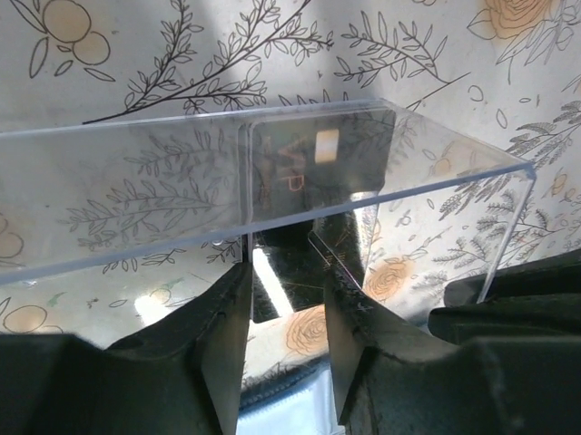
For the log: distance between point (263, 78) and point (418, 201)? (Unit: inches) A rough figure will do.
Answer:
4 inches.
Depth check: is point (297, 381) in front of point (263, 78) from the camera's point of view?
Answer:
No.
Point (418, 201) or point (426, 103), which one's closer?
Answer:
Point (426, 103).
